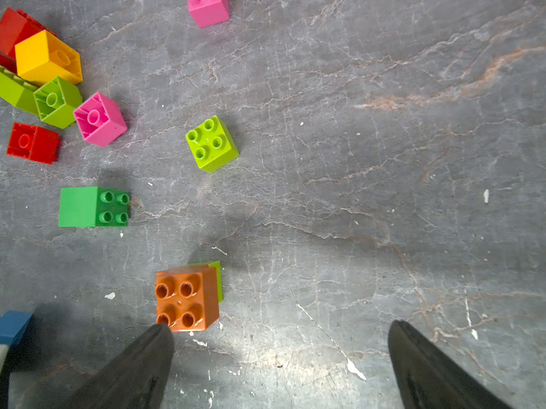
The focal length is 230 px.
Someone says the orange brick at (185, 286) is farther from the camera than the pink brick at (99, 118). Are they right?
no
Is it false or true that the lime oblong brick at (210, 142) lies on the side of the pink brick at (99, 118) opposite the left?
true
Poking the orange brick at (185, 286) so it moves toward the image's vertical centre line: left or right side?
left
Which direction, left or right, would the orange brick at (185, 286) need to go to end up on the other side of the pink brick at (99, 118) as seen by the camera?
left
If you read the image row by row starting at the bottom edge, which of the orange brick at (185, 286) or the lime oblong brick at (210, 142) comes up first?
the orange brick
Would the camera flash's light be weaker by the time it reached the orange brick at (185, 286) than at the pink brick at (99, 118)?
no
